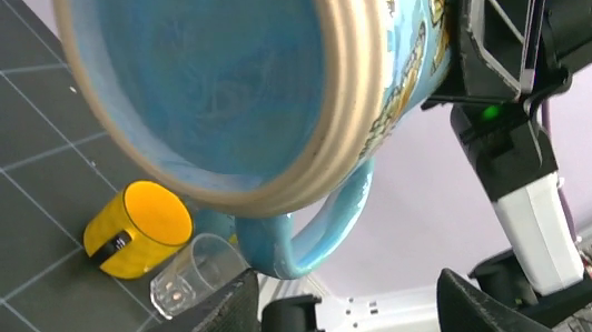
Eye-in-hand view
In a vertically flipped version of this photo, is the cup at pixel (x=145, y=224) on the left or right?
left
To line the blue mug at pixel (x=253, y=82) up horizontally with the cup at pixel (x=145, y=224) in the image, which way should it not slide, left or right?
right
